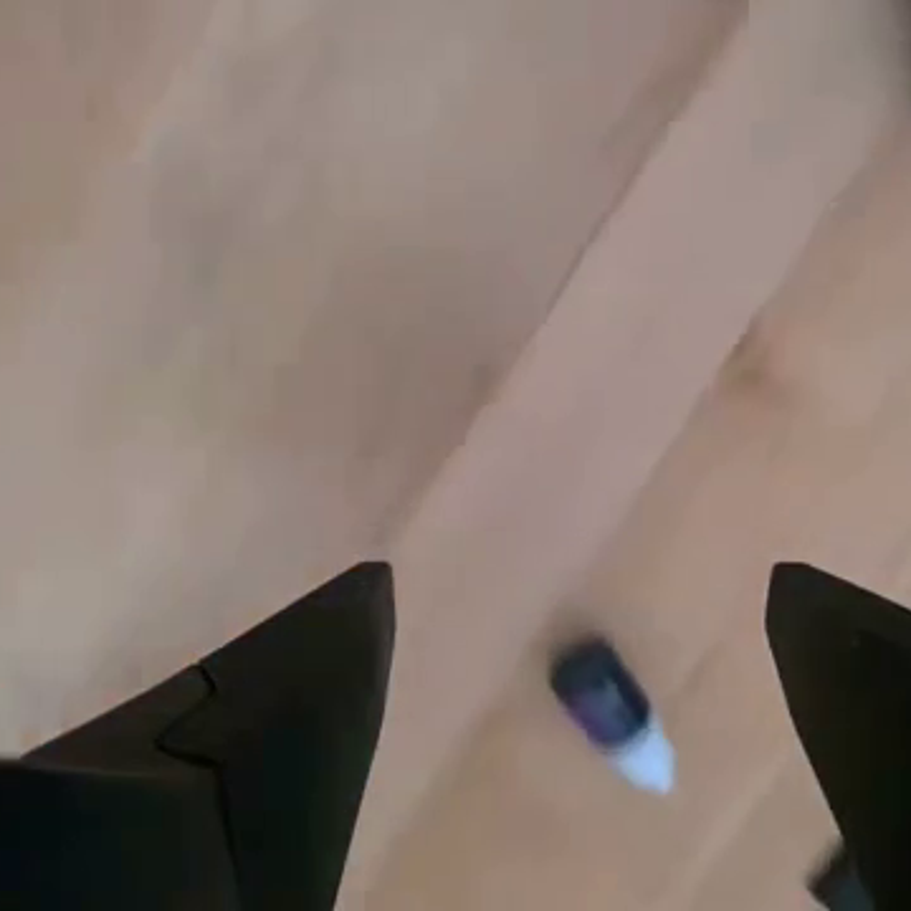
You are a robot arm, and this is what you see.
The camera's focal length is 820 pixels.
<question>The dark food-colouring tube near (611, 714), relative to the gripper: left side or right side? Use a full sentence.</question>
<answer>The dark food-colouring tube near (611, 714) lies to the gripper's right.</answer>
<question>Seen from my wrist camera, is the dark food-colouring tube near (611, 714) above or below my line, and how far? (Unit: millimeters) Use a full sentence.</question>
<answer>On the wrist cam picture, the dark food-colouring tube near (611, 714) is away from where the fingers aim, vertically, by 76 mm down.</answer>
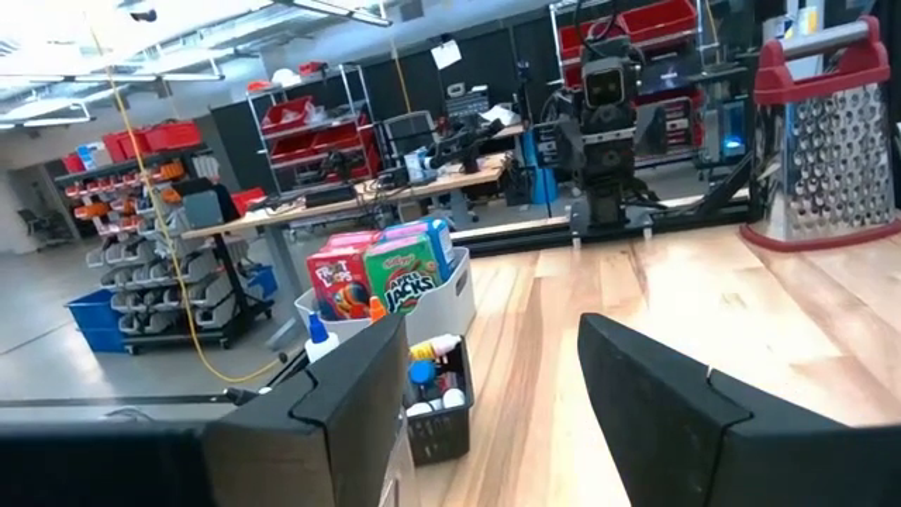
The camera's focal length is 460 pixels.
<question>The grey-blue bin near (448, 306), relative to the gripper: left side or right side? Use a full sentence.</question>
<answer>The grey-blue bin near (448, 306) lies to the gripper's left.</answer>
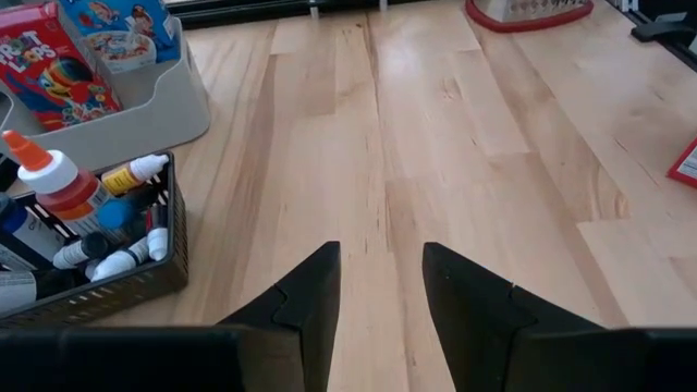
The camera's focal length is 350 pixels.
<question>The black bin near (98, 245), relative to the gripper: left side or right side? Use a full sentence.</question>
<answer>The black bin near (98, 245) lies to the gripper's left.</answer>
